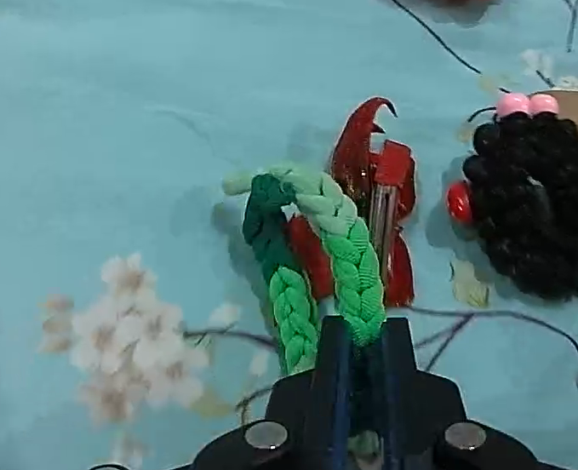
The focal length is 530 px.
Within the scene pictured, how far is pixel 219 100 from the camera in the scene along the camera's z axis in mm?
172

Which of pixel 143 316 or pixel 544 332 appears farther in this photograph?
pixel 544 332

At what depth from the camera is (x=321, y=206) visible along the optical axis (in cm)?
13.0

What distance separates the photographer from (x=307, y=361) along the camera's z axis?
0.446ft

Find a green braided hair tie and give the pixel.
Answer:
[302,254]

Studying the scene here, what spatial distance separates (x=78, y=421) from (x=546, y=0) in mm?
251

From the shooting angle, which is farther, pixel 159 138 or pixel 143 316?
pixel 159 138

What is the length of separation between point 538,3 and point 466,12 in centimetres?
4.1

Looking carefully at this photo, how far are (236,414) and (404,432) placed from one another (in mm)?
63

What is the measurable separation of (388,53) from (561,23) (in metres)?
0.092

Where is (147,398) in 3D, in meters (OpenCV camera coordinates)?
(-0.038, 0.043, 0.132)

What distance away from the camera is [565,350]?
0.522ft

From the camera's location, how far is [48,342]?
0.422ft

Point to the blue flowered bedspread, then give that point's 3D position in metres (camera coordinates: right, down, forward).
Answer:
(89, 24), at (-0.072, -0.072, 0.166)

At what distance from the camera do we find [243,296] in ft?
0.495

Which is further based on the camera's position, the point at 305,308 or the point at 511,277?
the point at 511,277

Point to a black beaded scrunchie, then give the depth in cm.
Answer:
(536, 207), 15.4 cm

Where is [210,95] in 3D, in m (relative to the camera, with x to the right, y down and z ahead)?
(-0.027, -0.046, 0.172)

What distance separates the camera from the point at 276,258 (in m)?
0.148

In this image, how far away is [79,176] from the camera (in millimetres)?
148
